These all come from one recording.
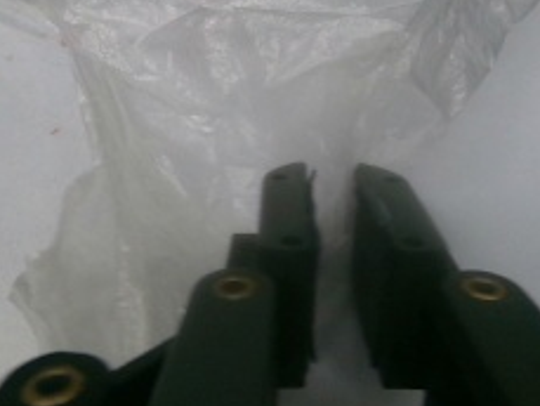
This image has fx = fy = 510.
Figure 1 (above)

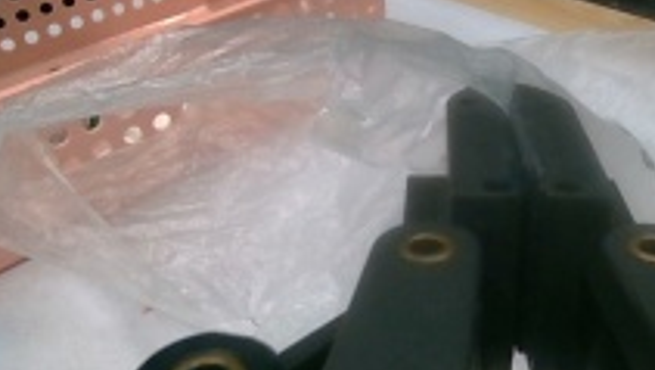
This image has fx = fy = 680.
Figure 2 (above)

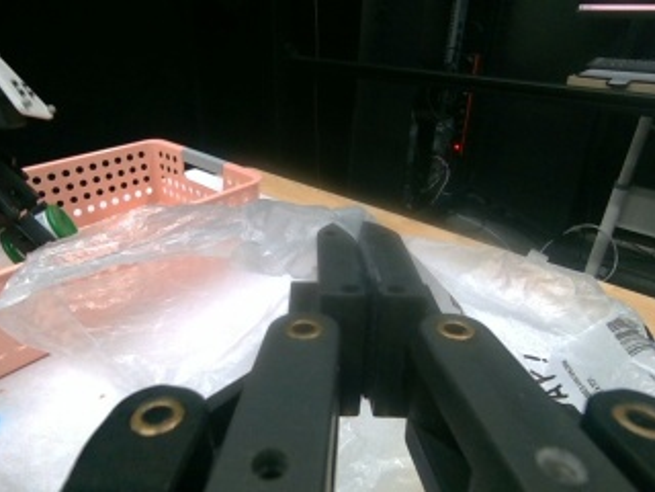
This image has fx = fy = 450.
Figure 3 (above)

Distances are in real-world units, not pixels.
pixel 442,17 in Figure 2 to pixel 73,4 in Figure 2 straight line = 26.0 centimetres
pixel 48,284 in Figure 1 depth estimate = 9.3 centimetres
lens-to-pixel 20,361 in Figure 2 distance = 28.8 centimetres
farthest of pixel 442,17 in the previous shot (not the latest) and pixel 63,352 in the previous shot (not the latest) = pixel 442,17 in the previous shot (not the latest)
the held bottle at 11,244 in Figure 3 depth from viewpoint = 32.6 centimetres
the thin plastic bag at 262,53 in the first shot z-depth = 12.3 centimetres
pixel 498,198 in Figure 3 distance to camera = 195.5 centimetres
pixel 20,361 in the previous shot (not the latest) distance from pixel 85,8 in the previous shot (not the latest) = 28.5 centimetres
